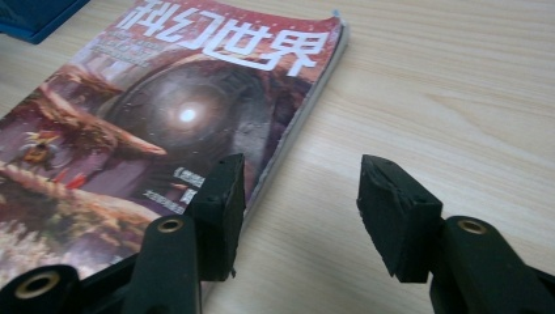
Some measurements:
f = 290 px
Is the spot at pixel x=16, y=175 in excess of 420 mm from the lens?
no
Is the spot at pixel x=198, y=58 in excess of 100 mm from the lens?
yes
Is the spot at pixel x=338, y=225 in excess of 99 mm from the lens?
yes
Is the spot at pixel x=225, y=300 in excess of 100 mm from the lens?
yes
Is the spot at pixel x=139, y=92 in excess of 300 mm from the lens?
no
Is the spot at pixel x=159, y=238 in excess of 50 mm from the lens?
yes
